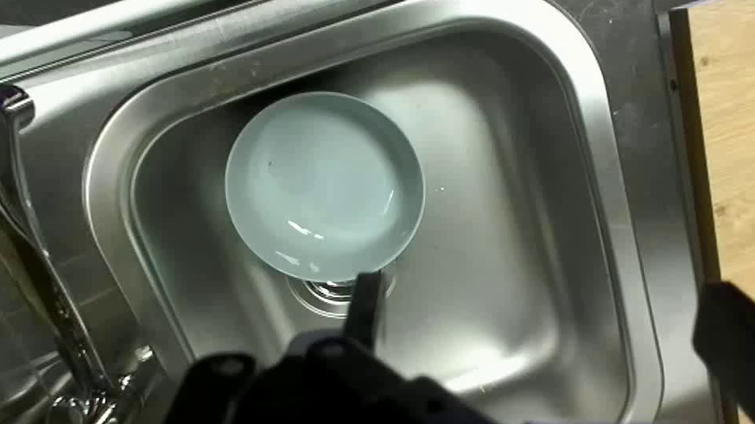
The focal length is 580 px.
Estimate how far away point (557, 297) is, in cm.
63.2
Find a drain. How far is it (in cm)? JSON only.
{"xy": [320, 303], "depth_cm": 61.3}
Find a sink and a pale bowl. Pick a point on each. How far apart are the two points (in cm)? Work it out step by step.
Sink: pixel (480, 330), depth: about 64.1 cm
Pale bowl: pixel (323, 188), depth: about 57.2 cm
Gap across the image: about 22.0 cm
Depth gap = 64.1 - 57.2 = 6.9 cm
Total distance = sqrt(gap across the image^2 + depth gap^2) = sqrt(22.0^2 + 6.9^2) = 23.1 cm
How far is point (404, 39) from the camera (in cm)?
45.6
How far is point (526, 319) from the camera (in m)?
0.644
